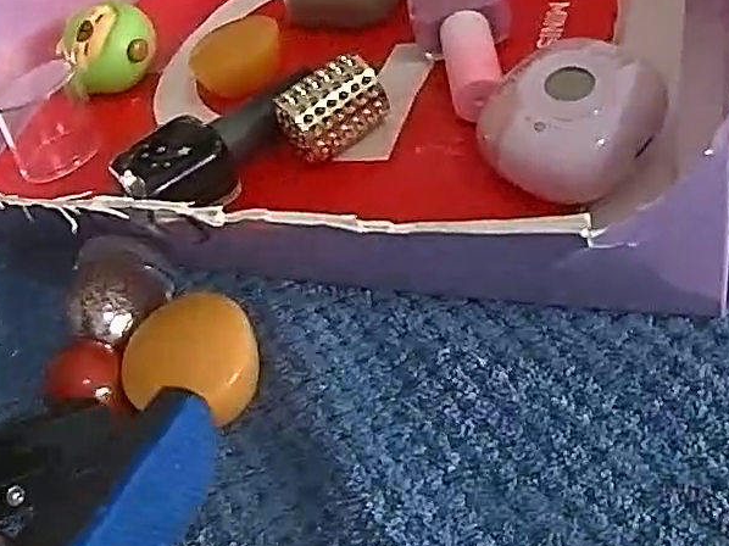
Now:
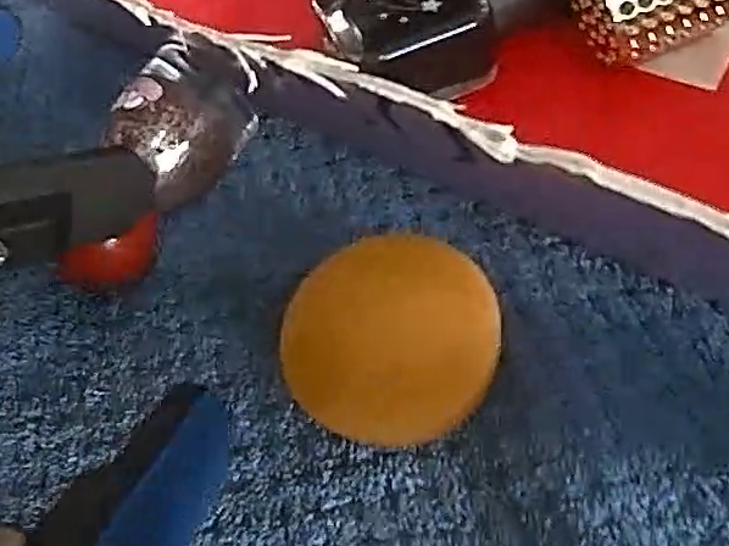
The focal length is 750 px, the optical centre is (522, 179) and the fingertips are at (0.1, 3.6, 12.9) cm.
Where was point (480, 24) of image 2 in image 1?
[219, 155]
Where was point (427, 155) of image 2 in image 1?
[186, 244]
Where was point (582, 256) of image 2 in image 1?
[309, 287]
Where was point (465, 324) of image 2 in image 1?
[234, 345]
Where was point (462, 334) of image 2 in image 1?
[233, 351]
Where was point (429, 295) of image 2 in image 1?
[203, 326]
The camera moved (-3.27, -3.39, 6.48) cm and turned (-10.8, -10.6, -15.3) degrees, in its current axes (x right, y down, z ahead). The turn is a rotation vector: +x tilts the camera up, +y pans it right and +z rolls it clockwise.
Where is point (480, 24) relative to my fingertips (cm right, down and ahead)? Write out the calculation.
Same point in image 1: (219, 155)
Lens distortion: too large to triangulate
Depth ≈ 15.4 cm
Right of the camera = (x − centre x) × depth ÷ focal length = (480 − 522) × 15.4 ÷ 750 = -0.9 cm
Down from the camera = (y − centre y) × depth ÷ focal length = (24 − 179) × 15.4 ÷ 750 = -3.2 cm
From the fingertips = (right, down, depth) − fingertips = (-0.9, -3.2, 15.4) − (0.1, 3.6, 12.9) = (-1.0, -6.8, 2.5) cm
Would the fingertips close on that exact spot? no
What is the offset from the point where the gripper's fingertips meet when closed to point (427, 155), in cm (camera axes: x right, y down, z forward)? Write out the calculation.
Same point in image 1: (186, 244)
Lens distortion: significant, but it mostly cancels in the depth
With the camera's turn undone = (186, 244) rotated by (10.8, 10.6, 15.3) degrees = (351, 35)
Disparity in y = 35 − 155 = -120 px
Pixels from centre = 35 − 179 = -144 px
Depth = (focal length × move down − pixels from centre × move ahead) ÷ disparity = (750 × (-3.39) − (-144) × 6.48) ÷ (-120) = (-2542.5 − (-933.12)) ÷ (-120) = -1609.38 ÷ (-120) = 13.4 cm
Right of the camera = (x − centre x) × depth ÷ focal length = (427 − 522) × 13.4 ÷ 750 = -1.7 cm
Down from the camera = (y − centre y) × depth ÷ focal length = (155 − 179) × 13.4 ÷ 750 = -0.4 cm
From the fingertips = (right, down, depth) − fingertips = (-1.7, -0.4, 13.4) − (0.1, 3.6, 12.9) = (-1.8, -4.0, 0.5) cm
Would the fingertips close on that exact spot? no
